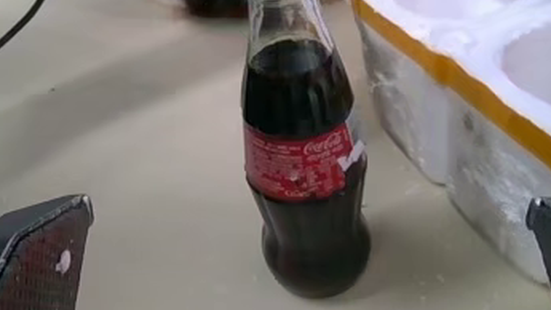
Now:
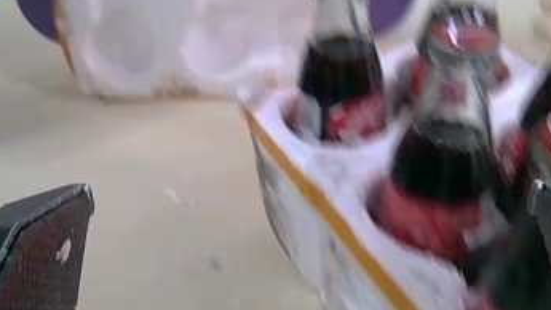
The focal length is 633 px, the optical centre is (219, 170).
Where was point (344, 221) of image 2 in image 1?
[484, 87]
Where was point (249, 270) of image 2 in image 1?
hidden
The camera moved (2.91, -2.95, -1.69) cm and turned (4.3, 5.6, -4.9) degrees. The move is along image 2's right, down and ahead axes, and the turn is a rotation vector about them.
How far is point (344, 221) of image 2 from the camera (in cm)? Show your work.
Same point in image 1: (484, 87)
Lens distortion: small
Corrected for the turn = (484, 87) rotated by (-4.3, -5.6, 4.9) degrees = (417, 156)
Shift in x = 417 − 344 = 73 px
Pixels from centre = 417 − 219 = 198 px
Depth = (focal length × move right − pixels from centre × move ahead) ÷ shift = (633 × 2.91 − 198 × (-1.69)) ÷ 73 = (1842.03 − (-334.62)) ÷ 73 = 2176.65 ÷ 73 = 29.8 cm
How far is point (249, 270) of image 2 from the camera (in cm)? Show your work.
Same point in image 1: hidden, so can't triangulate
Estimated depth ≈ 41.2 cm
